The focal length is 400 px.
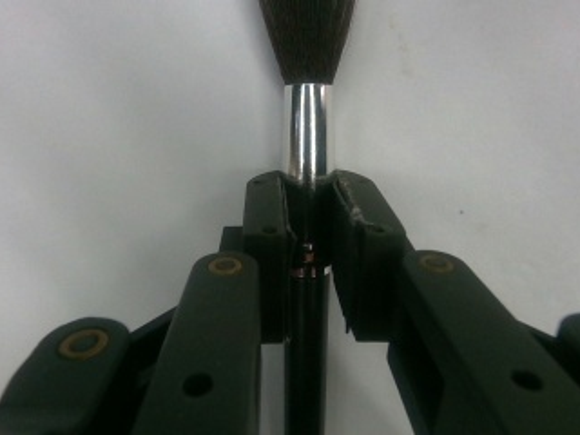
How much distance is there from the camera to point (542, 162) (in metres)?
0.102

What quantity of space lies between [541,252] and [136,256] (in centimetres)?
10.9

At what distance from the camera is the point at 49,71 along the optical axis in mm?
99

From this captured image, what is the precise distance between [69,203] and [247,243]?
0.202ft

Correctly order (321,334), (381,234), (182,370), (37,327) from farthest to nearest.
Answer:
(37,327) → (321,334) → (381,234) → (182,370)

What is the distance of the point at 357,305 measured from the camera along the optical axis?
77mm

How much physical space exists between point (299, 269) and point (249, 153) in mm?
34

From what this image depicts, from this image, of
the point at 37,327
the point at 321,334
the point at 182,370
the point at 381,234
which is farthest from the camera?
the point at 37,327

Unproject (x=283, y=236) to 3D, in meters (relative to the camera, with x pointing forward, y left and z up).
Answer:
(0.073, 0.001, -0.004)

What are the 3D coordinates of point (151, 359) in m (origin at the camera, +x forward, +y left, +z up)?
(0.067, 0.024, -0.025)

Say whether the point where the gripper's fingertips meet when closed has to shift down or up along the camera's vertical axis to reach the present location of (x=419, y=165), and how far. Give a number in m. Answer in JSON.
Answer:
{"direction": "up", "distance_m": 0.020}

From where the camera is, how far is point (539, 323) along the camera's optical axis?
0.360 feet

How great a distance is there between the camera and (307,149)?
0.287 ft

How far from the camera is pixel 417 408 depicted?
0.222 ft

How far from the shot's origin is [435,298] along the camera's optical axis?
6.3 centimetres

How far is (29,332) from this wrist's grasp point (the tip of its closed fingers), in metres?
0.087

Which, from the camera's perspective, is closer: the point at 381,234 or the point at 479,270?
the point at 381,234

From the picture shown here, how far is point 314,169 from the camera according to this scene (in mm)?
88

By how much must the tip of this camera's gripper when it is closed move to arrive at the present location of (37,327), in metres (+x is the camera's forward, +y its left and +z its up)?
(0.000, 0.080, -0.026)

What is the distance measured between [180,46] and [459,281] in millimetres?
83

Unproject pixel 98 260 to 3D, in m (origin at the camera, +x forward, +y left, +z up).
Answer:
(0.108, 0.054, -0.012)

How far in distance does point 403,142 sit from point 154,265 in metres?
0.074

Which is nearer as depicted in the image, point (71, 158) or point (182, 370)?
point (182, 370)

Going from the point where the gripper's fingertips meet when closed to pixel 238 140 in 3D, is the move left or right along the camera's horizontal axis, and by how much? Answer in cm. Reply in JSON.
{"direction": "left", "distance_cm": 1.9}

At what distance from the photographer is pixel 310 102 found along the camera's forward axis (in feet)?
0.282

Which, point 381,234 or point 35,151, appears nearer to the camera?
point 381,234

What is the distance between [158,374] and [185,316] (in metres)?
0.012
